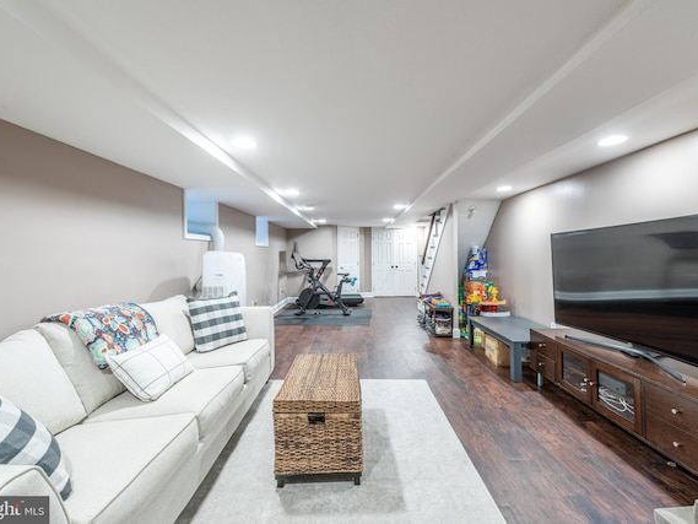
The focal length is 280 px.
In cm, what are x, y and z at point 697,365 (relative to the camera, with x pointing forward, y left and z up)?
(155, -202, -60)

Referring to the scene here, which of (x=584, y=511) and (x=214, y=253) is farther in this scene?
(x=214, y=253)

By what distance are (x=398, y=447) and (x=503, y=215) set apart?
3.53 m

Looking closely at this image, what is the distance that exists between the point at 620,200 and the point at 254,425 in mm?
3549

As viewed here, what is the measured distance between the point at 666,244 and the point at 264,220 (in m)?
6.04

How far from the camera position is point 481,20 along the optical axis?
105cm

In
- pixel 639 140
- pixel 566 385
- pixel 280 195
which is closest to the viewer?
pixel 639 140

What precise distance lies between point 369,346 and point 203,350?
231 cm

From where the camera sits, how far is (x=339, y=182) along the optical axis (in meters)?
3.42

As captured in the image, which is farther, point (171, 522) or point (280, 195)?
point (280, 195)

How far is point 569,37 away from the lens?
3.68ft

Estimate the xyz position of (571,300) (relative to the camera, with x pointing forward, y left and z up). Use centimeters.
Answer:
(244, -201, -34)

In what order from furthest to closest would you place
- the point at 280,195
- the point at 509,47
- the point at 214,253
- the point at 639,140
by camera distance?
the point at 280,195
the point at 214,253
the point at 639,140
the point at 509,47

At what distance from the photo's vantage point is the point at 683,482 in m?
1.50

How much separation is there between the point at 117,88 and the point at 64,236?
120 centimetres

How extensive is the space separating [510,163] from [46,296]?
358 centimetres

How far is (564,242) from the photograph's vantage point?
2.48 meters

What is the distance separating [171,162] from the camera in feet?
7.67

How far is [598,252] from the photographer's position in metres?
2.17

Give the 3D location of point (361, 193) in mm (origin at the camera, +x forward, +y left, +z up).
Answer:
(4030, -195, 1000)

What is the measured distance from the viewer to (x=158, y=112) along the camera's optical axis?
5.25ft

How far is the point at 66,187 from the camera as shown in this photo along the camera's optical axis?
196cm

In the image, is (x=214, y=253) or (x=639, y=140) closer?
(x=639, y=140)
